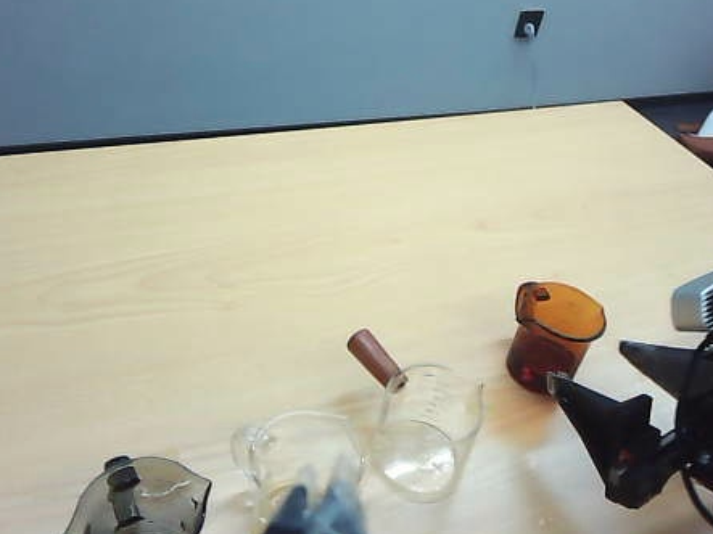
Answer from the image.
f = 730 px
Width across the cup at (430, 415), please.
about 6.3cm
